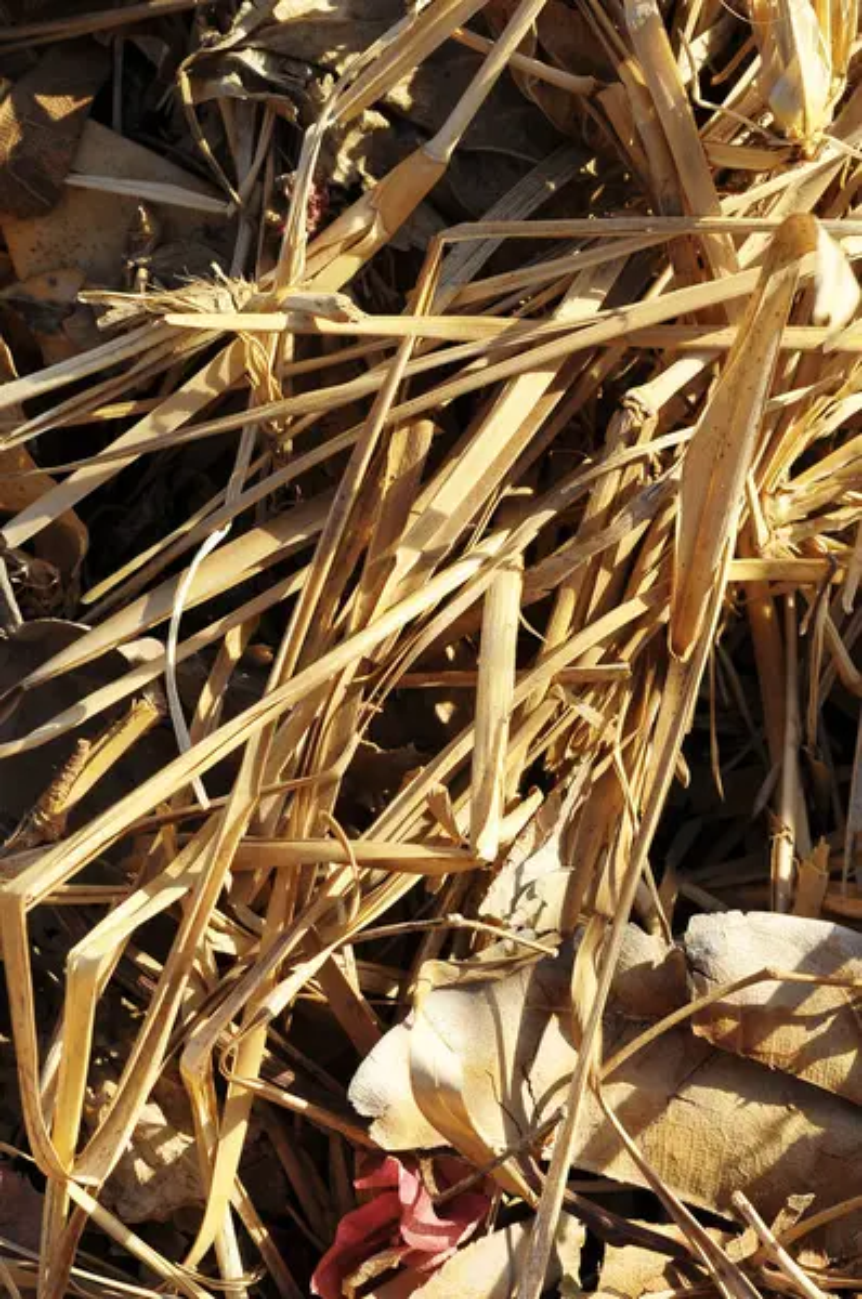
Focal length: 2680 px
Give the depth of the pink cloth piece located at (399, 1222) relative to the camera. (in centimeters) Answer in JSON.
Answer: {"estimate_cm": 62.6}
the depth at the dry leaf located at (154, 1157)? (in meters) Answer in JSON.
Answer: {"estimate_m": 0.646}
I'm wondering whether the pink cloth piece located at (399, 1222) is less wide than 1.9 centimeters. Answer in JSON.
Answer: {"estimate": false}
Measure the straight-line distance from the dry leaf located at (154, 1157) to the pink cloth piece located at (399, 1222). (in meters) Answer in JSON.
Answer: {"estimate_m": 0.064}
